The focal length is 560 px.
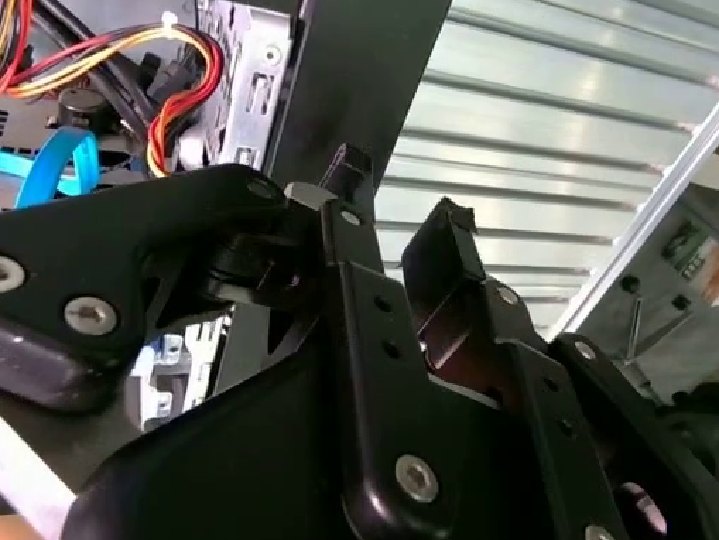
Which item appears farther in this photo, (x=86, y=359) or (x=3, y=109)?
(x=3, y=109)

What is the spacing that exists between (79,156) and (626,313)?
220.4cm

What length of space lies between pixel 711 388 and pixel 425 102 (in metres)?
2.063

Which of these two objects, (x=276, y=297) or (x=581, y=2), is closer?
(x=276, y=297)

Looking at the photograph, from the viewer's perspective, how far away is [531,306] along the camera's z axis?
0.548m

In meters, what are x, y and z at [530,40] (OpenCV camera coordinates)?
(0.108, -0.145, 0.347)

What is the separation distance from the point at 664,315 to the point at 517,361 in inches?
94.80

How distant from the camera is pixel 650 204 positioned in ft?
1.624

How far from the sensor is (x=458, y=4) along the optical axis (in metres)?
0.316

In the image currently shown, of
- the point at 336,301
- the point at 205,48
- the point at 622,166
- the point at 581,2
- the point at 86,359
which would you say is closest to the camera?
the point at 86,359

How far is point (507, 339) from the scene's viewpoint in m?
0.108

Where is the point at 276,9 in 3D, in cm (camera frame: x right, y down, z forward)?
(-2.0, -6.4, 13.2)

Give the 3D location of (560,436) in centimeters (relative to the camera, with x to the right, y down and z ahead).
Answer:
(3.0, 2.5, 8.5)

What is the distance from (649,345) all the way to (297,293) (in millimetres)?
2482

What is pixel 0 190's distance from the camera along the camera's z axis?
21.9 centimetres

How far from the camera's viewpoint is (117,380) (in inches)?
2.65

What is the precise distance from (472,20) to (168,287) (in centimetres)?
29.5

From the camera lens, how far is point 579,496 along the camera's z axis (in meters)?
0.077

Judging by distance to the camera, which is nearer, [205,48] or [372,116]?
[372,116]

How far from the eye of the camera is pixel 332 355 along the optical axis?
8.4cm

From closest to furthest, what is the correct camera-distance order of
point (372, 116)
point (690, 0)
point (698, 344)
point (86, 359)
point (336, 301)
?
point (86, 359)
point (336, 301)
point (372, 116)
point (690, 0)
point (698, 344)

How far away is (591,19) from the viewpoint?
35.1cm

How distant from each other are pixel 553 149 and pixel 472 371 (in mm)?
349
